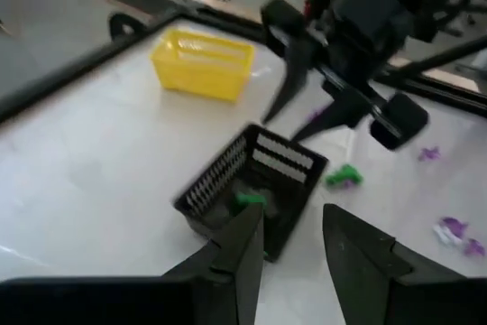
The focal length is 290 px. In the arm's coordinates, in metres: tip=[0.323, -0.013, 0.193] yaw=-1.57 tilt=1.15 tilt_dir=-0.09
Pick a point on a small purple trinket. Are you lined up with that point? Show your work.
Small purple trinket: pixel (474, 248)
Where the gripper would land, going straight down: below the image
Error right in the image: about 0.293 m
Error up in the image: about 0.122 m
Image right, in the arm's axes = (cos(yaw), sin(yaw)) = (cos(-1.57), sin(-1.57)) = (0.001, -1.000)
Image up, in the arm's axes = (-sin(yaw), cos(yaw)) = (1.000, 0.001)
Move = error right * image right + error up * image up = 0.293 * (0.001, -1.000) + 0.122 * (1.000, 0.001) = (0.122, -0.293) m
New position = tip + move = (0.323, -0.013) + (0.122, -0.293) = (0.445, -0.306) m
Length of the move = sqrt(0.122^2 + (-0.293)^2) = 0.317 m
Lined up (within 0.02 m)? 0.317 >= 0.02, so no
